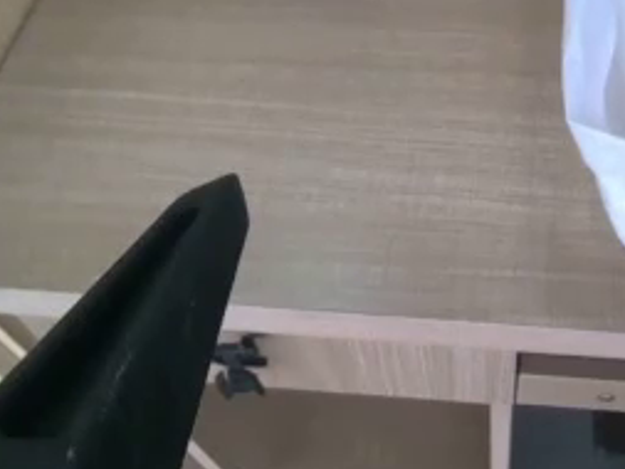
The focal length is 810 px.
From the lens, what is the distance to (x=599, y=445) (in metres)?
1.040

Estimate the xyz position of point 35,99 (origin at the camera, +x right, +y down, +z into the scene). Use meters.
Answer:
(-0.156, -0.078, 0.511)

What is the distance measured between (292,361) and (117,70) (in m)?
0.203

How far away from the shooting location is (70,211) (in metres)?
0.462

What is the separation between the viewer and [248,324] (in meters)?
0.423

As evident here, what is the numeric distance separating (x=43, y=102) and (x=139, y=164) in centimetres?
8.0

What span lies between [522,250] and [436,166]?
0.070m

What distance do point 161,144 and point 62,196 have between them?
5.8 cm

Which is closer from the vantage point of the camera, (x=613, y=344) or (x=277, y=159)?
(x=613, y=344)

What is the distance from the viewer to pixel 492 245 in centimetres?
41.1

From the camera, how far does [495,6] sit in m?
0.505

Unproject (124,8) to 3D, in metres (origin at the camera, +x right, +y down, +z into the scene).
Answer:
(-0.115, -0.143, 0.546)

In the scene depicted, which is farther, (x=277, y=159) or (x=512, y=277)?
(x=277, y=159)

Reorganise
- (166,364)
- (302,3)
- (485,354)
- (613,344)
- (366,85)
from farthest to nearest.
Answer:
(302,3) → (366,85) → (485,354) → (613,344) → (166,364)

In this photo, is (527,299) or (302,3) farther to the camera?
(302,3)

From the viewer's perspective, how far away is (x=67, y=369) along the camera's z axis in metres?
0.098

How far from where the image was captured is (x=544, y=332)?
383 millimetres

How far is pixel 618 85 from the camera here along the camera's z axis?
37.5cm

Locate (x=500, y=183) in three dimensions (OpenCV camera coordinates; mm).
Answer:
(101, -27, 430)

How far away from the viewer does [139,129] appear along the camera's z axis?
1.596 ft

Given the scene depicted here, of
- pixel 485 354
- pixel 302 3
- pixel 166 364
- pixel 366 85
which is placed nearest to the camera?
pixel 166 364

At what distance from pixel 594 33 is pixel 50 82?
0.322 meters
